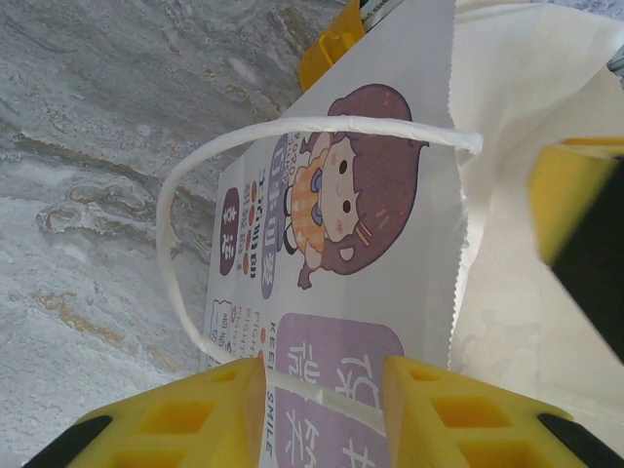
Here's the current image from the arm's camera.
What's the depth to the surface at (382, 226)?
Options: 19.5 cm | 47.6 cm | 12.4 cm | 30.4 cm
12.4 cm

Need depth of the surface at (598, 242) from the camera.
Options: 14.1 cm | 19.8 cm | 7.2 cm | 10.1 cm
10.1 cm

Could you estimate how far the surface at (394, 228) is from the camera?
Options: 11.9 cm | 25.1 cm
11.9 cm

